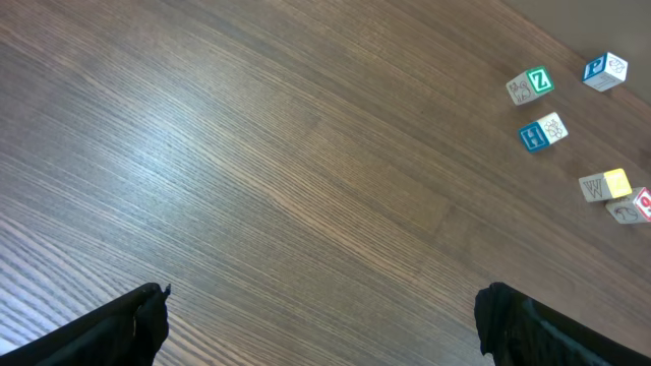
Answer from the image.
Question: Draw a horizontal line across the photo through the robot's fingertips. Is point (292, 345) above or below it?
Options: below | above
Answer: below

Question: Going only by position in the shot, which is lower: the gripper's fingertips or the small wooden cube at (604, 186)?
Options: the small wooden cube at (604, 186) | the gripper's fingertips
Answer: the gripper's fingertips

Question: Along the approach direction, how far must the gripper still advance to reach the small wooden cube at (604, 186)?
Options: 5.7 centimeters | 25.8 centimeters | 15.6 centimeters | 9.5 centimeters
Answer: 25.8 centimeters

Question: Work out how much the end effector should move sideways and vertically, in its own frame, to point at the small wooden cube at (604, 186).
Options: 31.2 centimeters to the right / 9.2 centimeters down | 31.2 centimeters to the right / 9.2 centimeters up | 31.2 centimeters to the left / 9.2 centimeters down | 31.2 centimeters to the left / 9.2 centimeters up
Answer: 31.2 centimeters to the right / 9.2 centimeters down

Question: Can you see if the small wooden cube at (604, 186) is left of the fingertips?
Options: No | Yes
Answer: No

